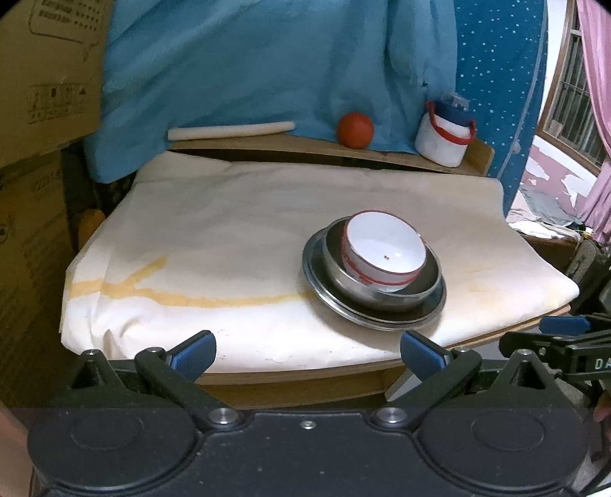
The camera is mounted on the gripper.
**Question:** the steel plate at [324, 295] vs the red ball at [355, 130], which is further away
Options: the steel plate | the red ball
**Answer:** the red ball

